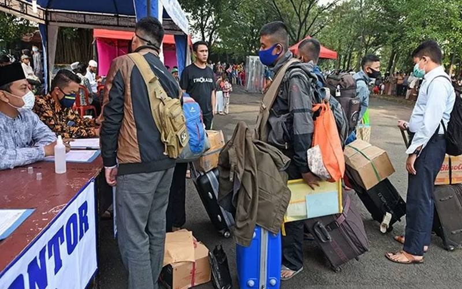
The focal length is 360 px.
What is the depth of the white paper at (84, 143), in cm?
336.7
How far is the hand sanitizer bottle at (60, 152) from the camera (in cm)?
248.8
